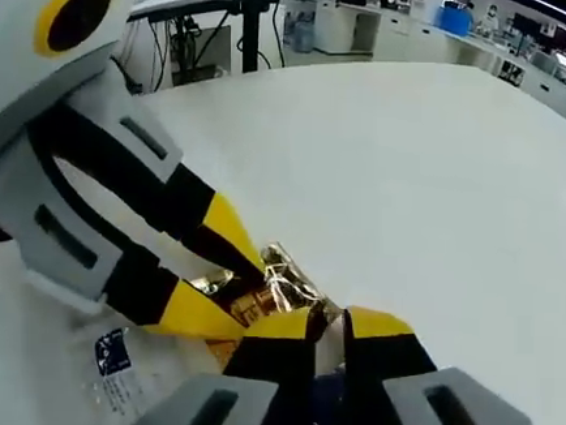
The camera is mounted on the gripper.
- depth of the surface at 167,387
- 10.1cm.
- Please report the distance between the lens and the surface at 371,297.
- 13.7cm.
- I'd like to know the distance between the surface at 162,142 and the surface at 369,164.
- 16.6cm.
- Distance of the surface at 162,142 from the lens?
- 11.4cm.
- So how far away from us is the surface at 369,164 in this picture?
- 22.0cm.
